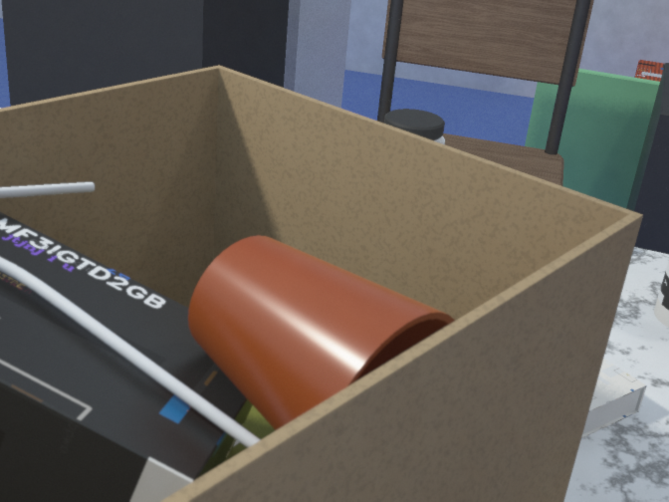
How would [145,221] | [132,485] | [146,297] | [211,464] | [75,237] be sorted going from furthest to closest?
1. [145,221]
2. [75,237]
3. [146,297]
4. [211,464]
5. [132,485]

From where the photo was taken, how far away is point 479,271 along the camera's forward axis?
0.486 metres

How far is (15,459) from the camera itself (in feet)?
1.114

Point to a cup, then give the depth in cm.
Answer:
(299,326), 34.5 cm

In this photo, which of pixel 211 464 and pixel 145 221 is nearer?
pixel 211 464

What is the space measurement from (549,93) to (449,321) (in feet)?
8.295

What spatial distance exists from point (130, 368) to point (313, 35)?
2.438m

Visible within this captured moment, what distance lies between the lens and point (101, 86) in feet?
6.283

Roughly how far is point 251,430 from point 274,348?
0.139 meters

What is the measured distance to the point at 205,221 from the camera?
2.048 ft

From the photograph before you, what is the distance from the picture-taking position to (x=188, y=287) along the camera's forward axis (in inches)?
25.04

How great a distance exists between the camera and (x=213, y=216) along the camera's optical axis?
0.629m

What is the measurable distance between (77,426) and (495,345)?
0.537 feet

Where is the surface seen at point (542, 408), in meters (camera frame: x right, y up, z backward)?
(0.097, -0.074, -0.411)

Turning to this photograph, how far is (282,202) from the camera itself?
0.577 m

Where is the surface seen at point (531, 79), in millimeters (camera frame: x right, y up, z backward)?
(420, 368, -1876)

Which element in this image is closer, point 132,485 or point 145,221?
point 132,485

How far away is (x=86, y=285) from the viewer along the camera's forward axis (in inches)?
16.46
